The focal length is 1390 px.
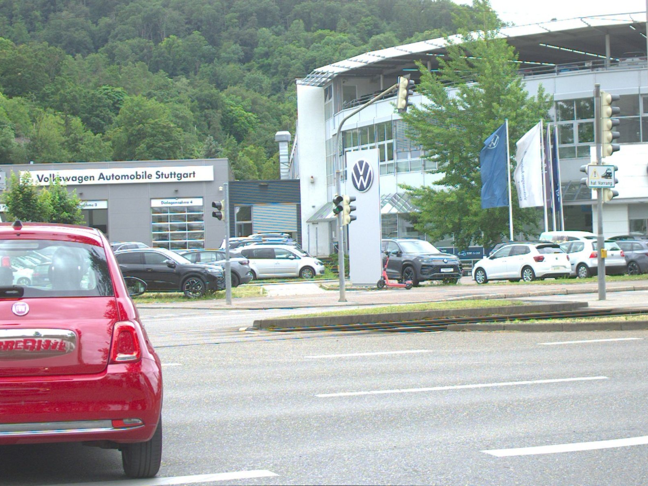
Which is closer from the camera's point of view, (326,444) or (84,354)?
(84,354)

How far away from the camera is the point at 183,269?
42429 mm

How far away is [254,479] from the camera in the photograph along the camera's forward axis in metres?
8.36

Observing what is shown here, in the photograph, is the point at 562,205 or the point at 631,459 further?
the point at 562,205

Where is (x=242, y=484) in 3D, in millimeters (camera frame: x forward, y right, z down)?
(8103, -475, 1404)

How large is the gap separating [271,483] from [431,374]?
5.87 meters

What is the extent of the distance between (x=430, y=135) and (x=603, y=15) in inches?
447

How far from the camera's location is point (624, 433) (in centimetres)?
1014

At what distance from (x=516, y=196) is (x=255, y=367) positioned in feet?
169

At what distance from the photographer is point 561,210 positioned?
69.8 metres

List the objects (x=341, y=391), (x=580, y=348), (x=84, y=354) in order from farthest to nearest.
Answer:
(x=580, y=348)
(x=341, y=391)
(x=84, y=354)

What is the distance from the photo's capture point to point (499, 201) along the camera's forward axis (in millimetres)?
64922

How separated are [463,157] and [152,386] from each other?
62281 millimetres

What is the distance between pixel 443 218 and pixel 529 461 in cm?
6220

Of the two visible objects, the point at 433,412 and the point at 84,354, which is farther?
the point at 433,412

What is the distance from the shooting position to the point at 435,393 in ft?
40.6

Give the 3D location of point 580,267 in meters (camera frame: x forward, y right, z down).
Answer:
(48.62, 8.99, 0.83)

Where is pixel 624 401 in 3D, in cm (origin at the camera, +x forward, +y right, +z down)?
(1172, 253, 132)

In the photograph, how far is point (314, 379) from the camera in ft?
44.1

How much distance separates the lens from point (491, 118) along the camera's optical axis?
67.8 metres

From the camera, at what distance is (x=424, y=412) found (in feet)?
36.4

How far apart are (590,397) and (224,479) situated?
4.71 metres

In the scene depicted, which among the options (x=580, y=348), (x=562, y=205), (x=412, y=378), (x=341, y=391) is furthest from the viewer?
(x=562, y=205)
